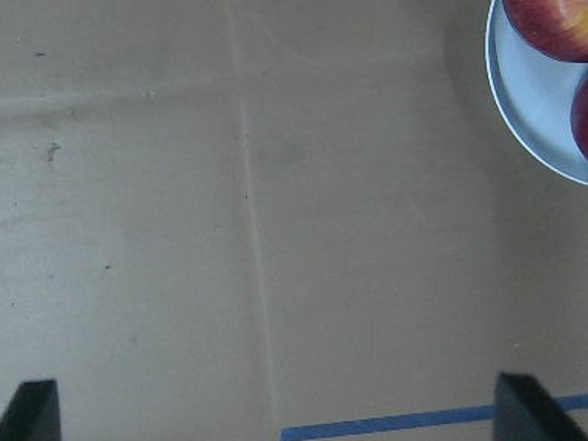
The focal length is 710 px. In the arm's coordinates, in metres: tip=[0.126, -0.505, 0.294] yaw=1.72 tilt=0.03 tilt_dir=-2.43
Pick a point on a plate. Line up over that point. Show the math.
Plate: pixel (522, 99)
Spot straight below the gripper: (246, 195)
Error right in the image ≈ 0.171 m
Error up in the image ≈ 0.059 m
Image right, in the arm's axes = (cos(yaw), sin(yaw)) = (cos(1.72), sin(1.72)) = (-0.149, 0.989)
Image up, in the arm's axes = (-sin(yaw), cos(yaw)) = (-0.989, -0.149)
Move = error right × image right + error up × image up = 0.171 × (-0.149, 0.989) + 0.059 × (-0.989, -0.149) = (-0.084, 0.160) m
Target = tip + move = (0.126, -0.505) + (-0.084, 0.160) = (0.042, -0.345) m
Distance to move = √((-0.084)² + 0.160²) = 0.181 m
Lined up already (within 0.02 m)? 0.181 ≥ 0.02, so no
